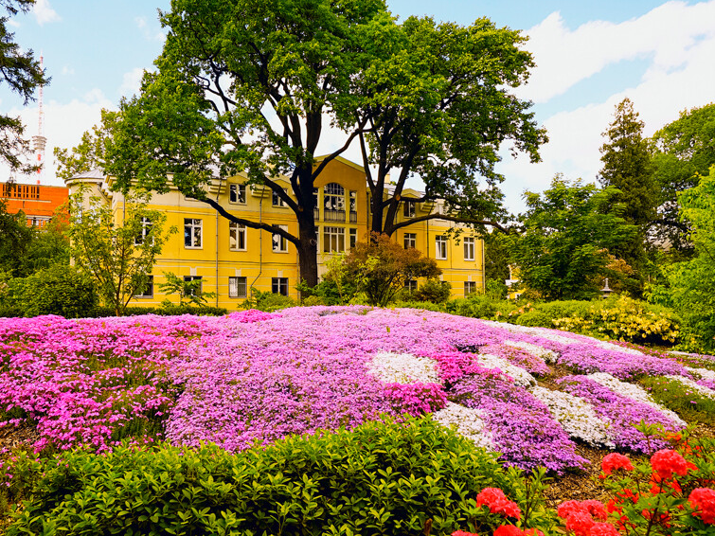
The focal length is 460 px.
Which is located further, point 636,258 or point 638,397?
point 636,258

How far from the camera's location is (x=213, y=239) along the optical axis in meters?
29.6

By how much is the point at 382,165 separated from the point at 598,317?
15589 mm

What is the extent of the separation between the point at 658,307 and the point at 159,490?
1727cm

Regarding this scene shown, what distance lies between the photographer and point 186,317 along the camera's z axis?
34.1 ft

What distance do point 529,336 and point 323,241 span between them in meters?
24.9

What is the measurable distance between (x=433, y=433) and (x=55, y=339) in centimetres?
705

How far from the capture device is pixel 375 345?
782cm

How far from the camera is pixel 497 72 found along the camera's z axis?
25.9 meters

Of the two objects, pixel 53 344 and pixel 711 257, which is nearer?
pixel 53 344

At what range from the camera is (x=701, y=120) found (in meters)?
39.8

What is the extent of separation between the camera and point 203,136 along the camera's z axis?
21.0 m

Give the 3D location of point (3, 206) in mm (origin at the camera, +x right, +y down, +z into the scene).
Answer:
(-17064, -2942, 20382)

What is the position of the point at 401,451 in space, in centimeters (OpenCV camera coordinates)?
(28, 126, 320)

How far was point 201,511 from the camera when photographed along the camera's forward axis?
2.46 meters

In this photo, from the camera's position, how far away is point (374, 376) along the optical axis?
250 inches

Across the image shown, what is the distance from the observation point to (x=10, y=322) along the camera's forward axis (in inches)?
336

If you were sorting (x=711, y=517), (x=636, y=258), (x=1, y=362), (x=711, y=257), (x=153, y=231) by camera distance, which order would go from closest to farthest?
1. (x=711, y=517)
2. (x=1, y=362)
3. (x=711, y=257)
4. (x=153, y=231)
5. (x=636, y=258)

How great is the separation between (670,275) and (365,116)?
56.2 ft

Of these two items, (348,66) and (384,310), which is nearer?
(384,310)

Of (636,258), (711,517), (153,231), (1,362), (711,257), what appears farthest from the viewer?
(636,258)

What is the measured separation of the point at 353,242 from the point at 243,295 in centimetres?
984

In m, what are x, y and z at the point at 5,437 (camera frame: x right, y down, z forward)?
(-4.19, 2.02, 5.02)
